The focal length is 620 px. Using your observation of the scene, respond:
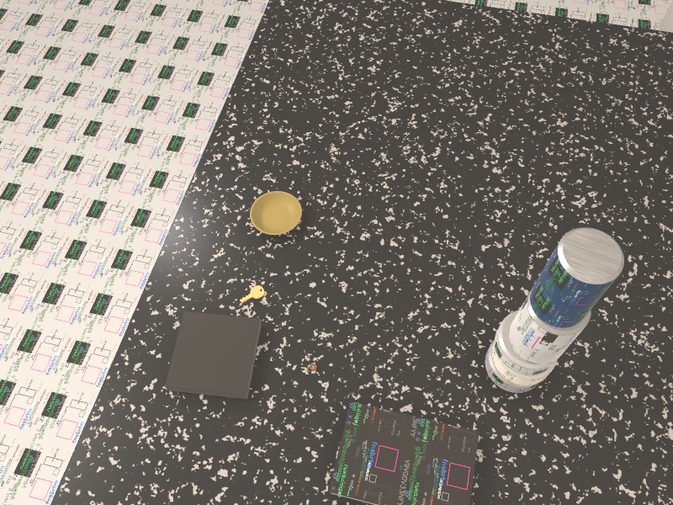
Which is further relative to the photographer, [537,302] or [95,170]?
[95,170]

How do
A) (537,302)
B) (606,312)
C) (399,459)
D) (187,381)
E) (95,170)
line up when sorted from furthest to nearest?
1. (95,170)
2. (606,312)
3. (187,381)
4. (399,459)
5. (537,302)

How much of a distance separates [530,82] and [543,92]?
32mm

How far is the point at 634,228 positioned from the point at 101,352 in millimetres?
1450

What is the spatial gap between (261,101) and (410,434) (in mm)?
680

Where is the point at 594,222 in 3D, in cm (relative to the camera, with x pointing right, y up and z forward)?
(43.2, 5.0, 103.9)

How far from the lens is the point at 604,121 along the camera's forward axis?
114.5cm

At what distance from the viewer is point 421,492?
816 millimetres

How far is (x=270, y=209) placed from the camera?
1.061 meters

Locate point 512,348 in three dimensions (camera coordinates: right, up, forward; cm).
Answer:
(23.3, -12.6, 82.0)

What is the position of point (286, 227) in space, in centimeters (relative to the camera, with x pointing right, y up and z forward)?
(-8.4, 4.2, 104.2)

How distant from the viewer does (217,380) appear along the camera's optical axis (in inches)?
35.39

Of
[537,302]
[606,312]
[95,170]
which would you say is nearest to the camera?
[537,302]

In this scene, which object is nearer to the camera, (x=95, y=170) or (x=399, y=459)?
(x=399, y=459)

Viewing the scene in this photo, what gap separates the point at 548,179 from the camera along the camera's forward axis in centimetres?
108.4

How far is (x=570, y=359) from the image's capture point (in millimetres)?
924

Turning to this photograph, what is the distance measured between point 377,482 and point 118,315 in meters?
1.265

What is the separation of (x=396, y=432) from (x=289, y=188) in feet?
1.506

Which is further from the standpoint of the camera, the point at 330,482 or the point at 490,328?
the point at 490,328

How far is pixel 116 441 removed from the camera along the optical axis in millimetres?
880

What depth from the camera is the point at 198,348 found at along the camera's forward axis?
92.3cm

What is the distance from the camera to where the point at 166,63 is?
237.4 cm

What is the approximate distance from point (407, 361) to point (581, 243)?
37.0 centimetres
